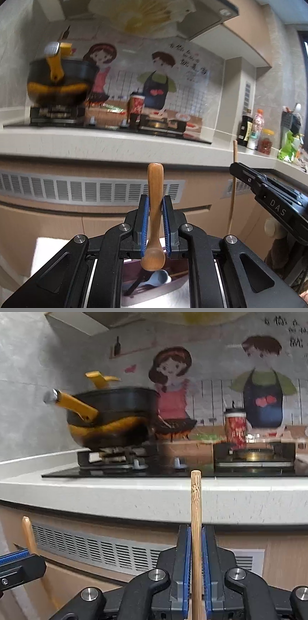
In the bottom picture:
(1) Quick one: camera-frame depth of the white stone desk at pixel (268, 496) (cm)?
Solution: approx. 25.8 cm
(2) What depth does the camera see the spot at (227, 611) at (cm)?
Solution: approx. 6.0 cm
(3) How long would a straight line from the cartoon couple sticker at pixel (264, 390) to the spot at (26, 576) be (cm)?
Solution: approx. 88.4 cm
